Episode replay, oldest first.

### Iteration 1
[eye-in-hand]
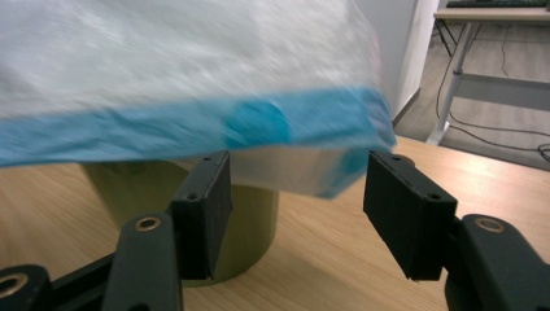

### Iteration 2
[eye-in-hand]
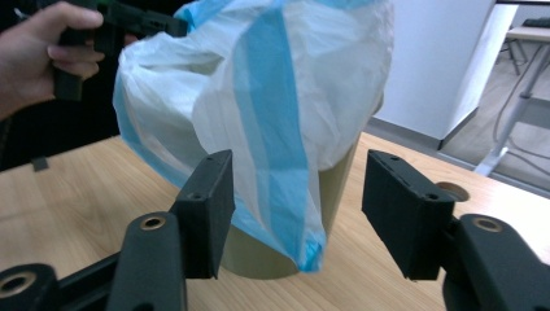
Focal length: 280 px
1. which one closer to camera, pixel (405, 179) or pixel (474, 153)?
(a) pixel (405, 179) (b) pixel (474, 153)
a
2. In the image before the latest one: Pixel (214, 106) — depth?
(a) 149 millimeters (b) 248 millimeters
a
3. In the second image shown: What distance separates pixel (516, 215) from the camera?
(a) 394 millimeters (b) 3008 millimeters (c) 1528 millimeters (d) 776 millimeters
a
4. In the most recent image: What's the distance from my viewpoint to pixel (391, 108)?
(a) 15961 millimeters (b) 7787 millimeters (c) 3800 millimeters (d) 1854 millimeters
d
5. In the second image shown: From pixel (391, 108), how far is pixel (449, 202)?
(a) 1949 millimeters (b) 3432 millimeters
a
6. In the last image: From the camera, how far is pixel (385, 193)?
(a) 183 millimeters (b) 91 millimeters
b
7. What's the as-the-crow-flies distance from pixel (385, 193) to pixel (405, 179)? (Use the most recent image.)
10 millimeters
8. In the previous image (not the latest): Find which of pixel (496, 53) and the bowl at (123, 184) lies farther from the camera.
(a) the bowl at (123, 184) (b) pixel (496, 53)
b
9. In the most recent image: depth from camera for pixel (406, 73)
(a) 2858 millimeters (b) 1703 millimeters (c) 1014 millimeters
b
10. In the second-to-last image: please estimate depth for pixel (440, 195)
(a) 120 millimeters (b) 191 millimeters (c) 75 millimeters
c
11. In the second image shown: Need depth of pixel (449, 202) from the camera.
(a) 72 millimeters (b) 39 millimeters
a
